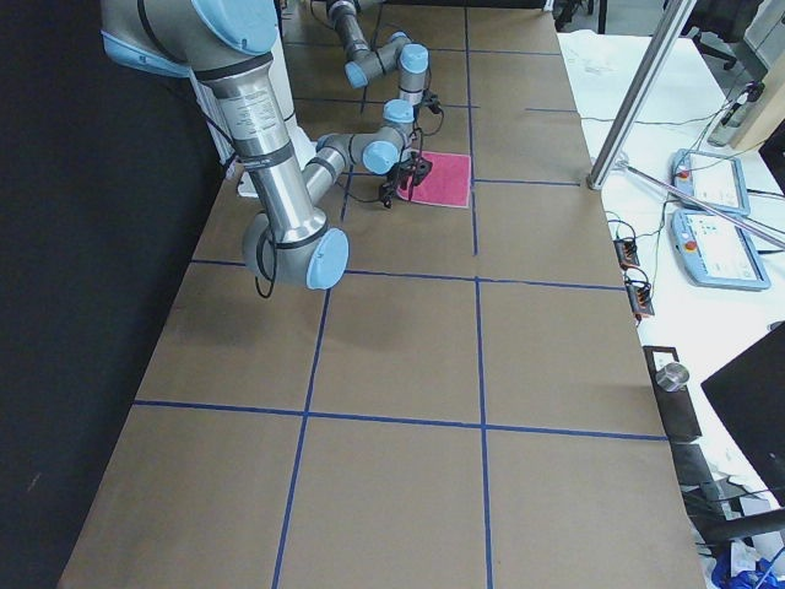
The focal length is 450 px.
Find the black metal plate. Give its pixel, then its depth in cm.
(677, 410), 106.3 cm
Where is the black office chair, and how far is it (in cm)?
(729, 20), 296.4 cm
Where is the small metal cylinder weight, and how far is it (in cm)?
(675, 376), 108.9 cm
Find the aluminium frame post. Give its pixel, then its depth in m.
(673, 19), 1.020 m
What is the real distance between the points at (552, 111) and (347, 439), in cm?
139.5
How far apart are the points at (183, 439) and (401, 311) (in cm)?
58.6
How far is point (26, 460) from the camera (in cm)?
85.2
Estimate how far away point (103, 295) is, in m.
1.033
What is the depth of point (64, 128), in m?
0.854
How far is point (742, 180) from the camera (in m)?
1.584
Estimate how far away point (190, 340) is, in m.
1.124
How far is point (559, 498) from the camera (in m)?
0.922
